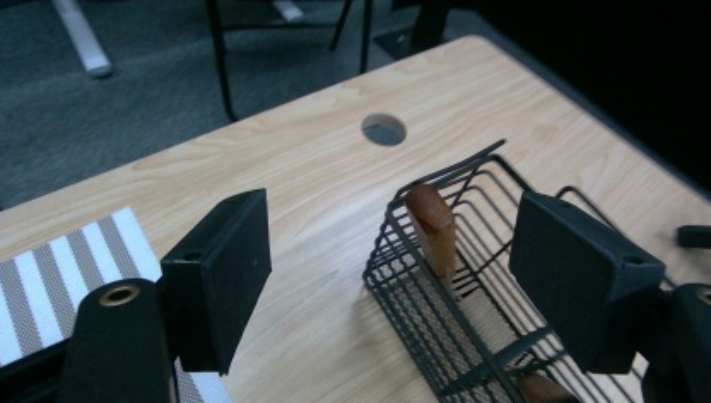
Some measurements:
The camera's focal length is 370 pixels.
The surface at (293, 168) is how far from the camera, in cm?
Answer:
Around 35.7 cm.
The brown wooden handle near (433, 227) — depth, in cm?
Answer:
Around 18.5 cm.
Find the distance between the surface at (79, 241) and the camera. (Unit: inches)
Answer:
Around 11.3 in.
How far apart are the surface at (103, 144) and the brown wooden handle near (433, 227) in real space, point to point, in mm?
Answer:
Around 1200 mm.
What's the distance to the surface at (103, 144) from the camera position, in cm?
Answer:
Around 108.2 cm.
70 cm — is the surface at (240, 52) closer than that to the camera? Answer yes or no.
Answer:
No.
